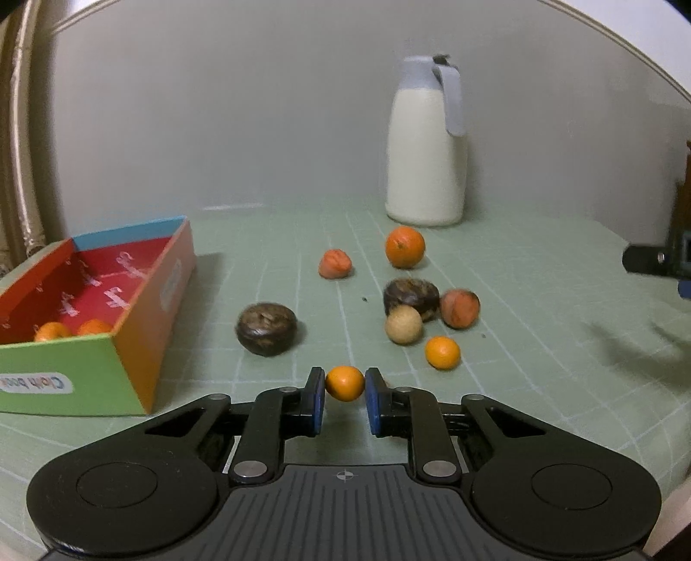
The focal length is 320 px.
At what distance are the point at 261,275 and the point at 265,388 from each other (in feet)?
0.543

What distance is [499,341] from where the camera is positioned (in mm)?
223

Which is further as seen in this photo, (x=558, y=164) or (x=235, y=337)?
(x=558, y=164)

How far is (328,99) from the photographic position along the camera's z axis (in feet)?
1.598

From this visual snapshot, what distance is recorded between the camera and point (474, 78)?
0.473 metres

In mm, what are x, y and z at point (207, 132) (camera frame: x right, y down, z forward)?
(-249, -301, 493)

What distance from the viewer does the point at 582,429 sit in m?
0.140

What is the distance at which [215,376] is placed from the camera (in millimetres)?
192

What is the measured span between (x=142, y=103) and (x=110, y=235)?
349mm

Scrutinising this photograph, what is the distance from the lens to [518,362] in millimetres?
201

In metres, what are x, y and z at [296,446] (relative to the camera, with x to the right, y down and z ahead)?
(-0.024, 0.073, 0.147)

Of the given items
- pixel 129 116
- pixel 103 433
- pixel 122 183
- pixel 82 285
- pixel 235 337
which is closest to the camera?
pixel 103 433

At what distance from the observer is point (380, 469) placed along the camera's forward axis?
0.202 ft

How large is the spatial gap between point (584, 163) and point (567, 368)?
2.136ft

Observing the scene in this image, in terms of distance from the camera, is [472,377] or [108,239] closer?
[472,377]

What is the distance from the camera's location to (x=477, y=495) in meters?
0.050

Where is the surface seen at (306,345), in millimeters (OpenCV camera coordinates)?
(-27, 33, 224)

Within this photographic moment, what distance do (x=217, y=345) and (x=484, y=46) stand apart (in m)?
0.671

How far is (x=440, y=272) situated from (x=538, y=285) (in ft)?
0.374

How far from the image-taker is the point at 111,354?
130 mm

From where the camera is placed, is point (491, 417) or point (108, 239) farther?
point (108, 239)

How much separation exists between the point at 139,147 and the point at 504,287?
655 millimetres

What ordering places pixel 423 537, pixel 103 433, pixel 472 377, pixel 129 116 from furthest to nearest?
pixel 129 116
pixel 472 377
pixel 103 433
pixel 423 537
